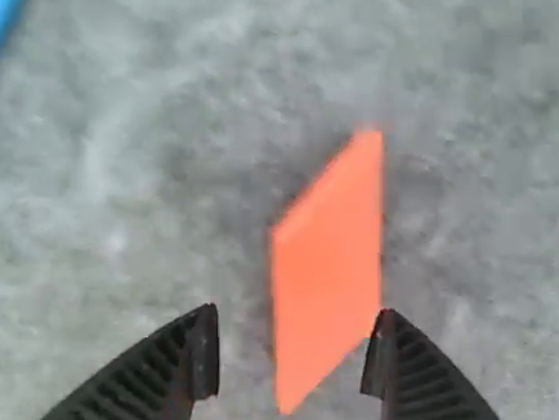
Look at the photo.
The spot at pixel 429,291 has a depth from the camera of 160 millimeters.
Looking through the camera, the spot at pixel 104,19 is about 130 millimeters away.
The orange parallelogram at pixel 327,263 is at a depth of 143 millimeters.
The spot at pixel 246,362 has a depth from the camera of 156 millimeters.
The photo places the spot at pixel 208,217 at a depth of 145 millimeters.
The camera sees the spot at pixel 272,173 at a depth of 145 millimeters.
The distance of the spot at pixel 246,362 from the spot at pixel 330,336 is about 24 millimeters.
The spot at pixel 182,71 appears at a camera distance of 136 millimeters.
